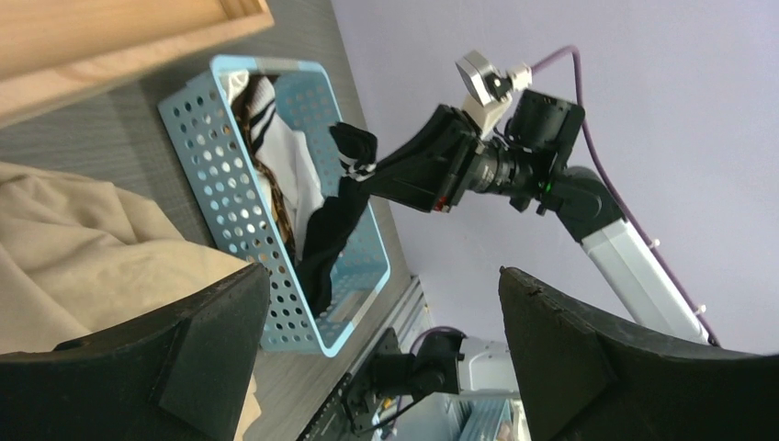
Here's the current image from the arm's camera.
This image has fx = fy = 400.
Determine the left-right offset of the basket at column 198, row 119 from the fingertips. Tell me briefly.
From here, 6.4 inches left.
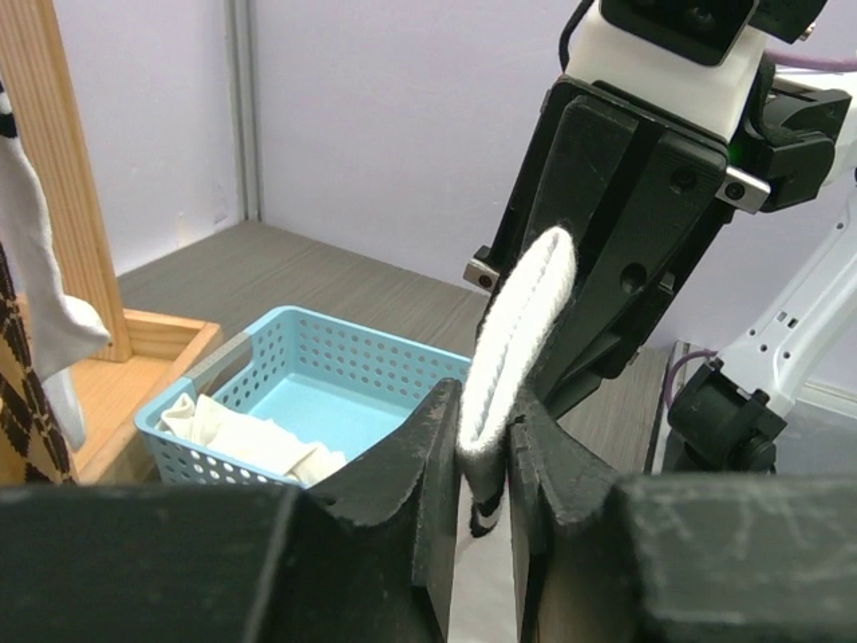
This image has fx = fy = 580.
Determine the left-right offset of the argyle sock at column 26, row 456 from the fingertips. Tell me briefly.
From here, 8.4 inches left.
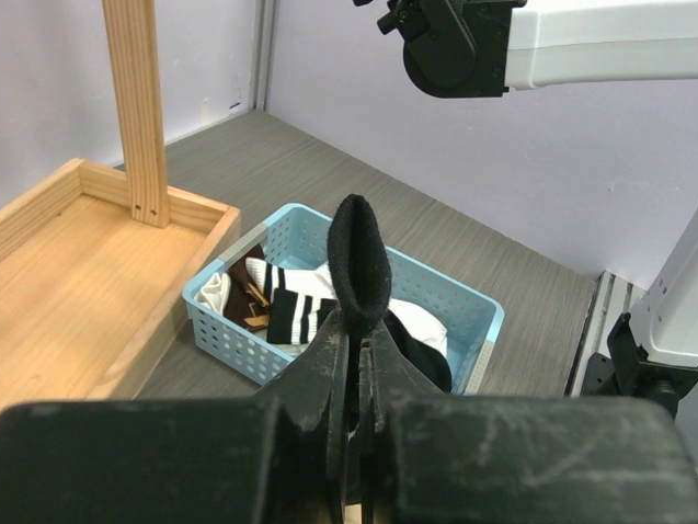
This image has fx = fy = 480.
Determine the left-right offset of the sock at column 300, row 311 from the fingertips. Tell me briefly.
From here, 2.5 inches left.
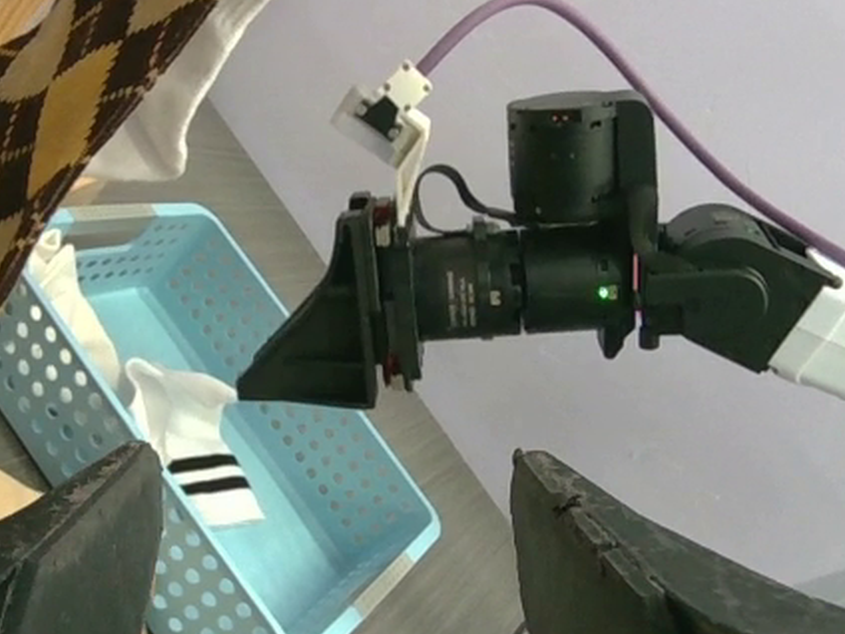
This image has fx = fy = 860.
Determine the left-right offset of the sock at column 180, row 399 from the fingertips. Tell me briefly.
From here, 4.2 inches left.
